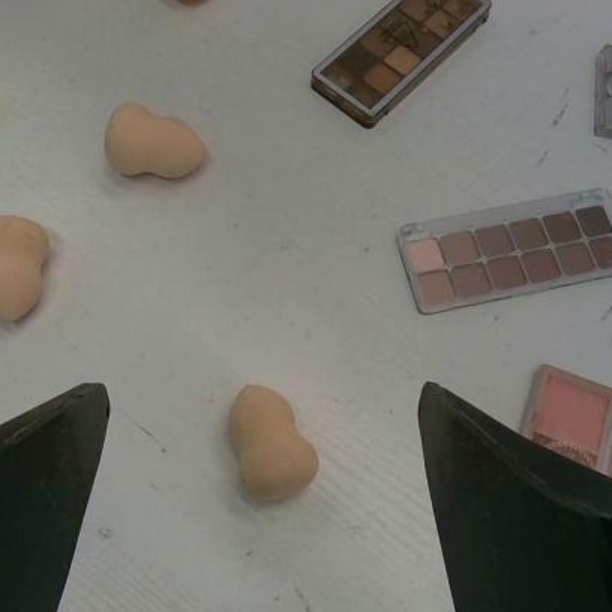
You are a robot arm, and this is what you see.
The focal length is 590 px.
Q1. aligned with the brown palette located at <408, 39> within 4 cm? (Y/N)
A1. N

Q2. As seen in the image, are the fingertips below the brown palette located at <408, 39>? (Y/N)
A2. Y

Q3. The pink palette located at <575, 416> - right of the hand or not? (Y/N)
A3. Y

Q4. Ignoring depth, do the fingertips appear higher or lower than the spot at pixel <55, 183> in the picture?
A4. lower

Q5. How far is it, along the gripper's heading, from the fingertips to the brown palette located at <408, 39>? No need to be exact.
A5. 31 cm

